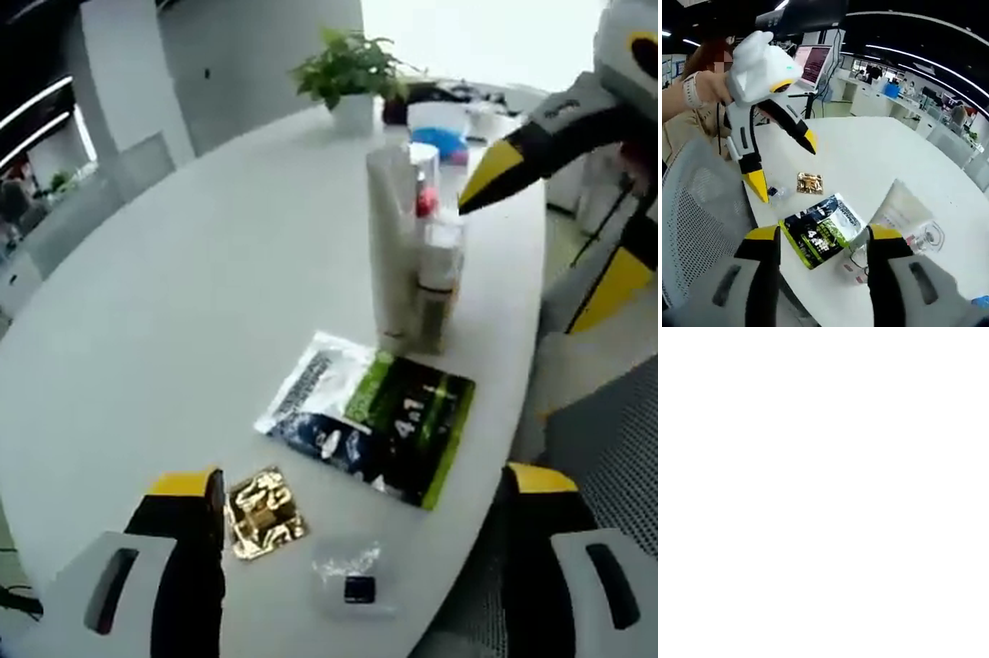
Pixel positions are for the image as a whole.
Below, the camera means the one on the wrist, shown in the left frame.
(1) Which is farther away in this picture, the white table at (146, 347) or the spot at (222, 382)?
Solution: The white table at (146, 347).
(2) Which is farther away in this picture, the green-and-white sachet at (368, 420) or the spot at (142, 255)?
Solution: The spot at (142, 255).
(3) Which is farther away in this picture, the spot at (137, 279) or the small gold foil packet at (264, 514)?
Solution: The spot at (137, 279).
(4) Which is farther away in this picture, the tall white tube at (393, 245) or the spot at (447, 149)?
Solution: The spot at (447, 149).
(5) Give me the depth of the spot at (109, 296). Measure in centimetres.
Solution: 45.2 cm.
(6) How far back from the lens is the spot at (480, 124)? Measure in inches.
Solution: 30.7 in.
